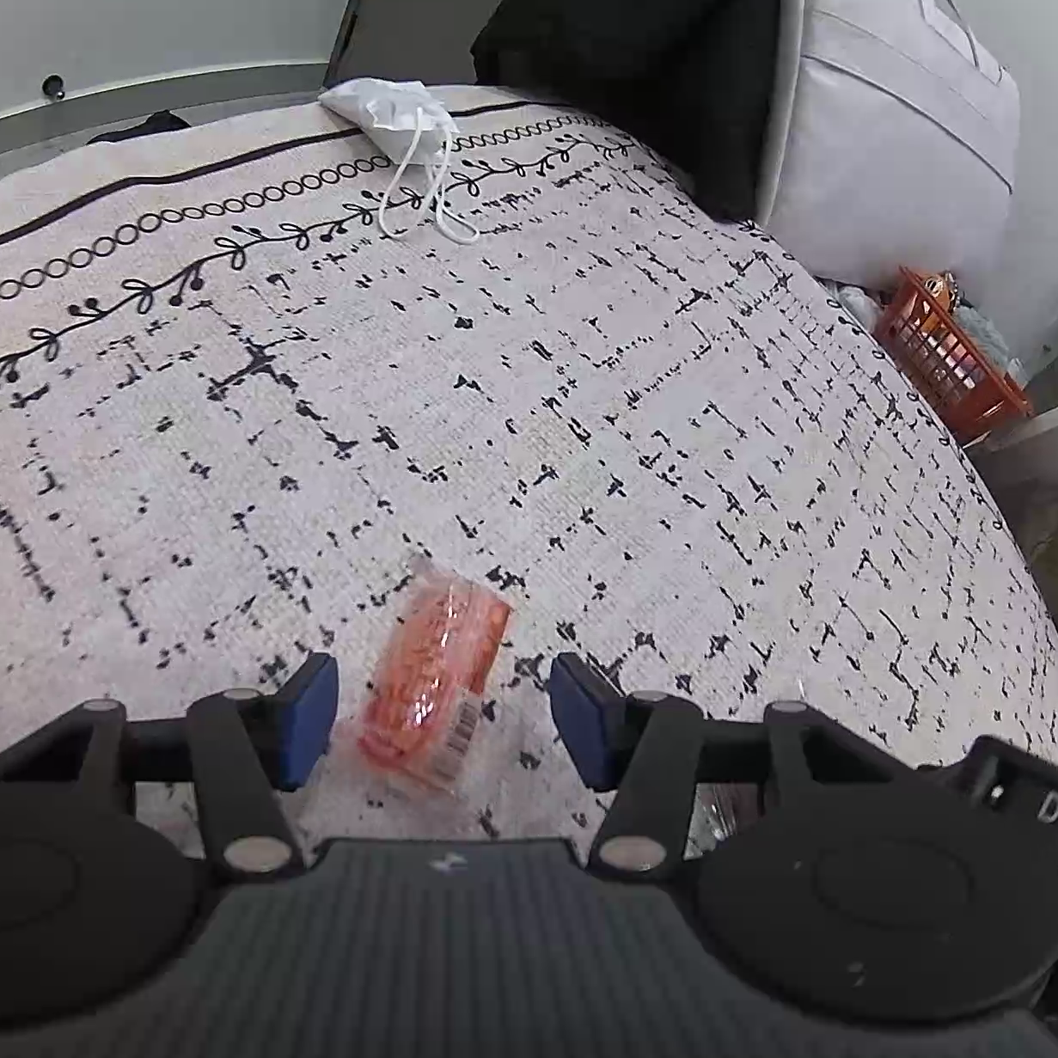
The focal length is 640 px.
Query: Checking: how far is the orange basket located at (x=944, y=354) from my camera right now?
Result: I'd estimate 35.1 cm.
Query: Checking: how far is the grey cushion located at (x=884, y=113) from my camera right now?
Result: I'd estimate 31.2 cm.
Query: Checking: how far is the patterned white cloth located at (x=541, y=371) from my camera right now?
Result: I'd estimate 24.7 cm.
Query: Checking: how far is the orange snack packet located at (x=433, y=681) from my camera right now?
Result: I'd estimate 16.0 cm.
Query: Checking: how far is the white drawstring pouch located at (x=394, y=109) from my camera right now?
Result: I'd estimate 26.9 cm.
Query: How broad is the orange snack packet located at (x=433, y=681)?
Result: roughly 2.9 cm
